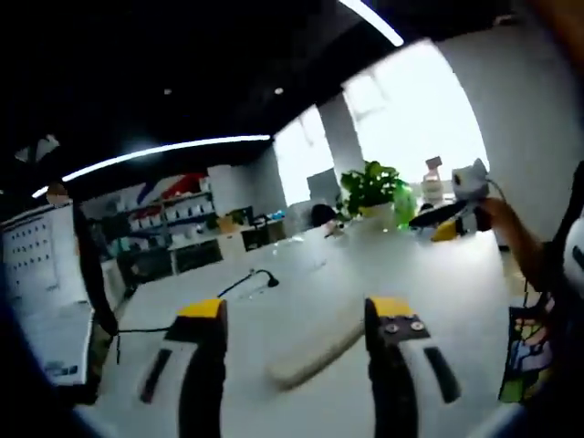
Tell me which of the spot at (348, 271) and the spot at (203, 280) is more distant from the lens. The spot at (203, 280).
I'd like the distance from the camera to the spot at (259, 200). No need to be exact. Spell it out. Five hundred fifty-six centimetres.
The spot at (198, 140) farther than the spot at (391, 79) by? No need to be exact. Spell it out. One hundred twenty-seven centimetres.
What depth does the camera see the spot at (266, 239) at? No need to be exact. Spell it out. Three hundred fifty-two centimetres.
distance from camera to the spot at (339, 328)? No need to be exact. Spell it out. Twenty-seven centimetres.
Kindly provide the distance between the spot at (348, 271) and the spot at (259, 200). No need to be exact. Spell it out. Five hundred twenty-two centimetres.
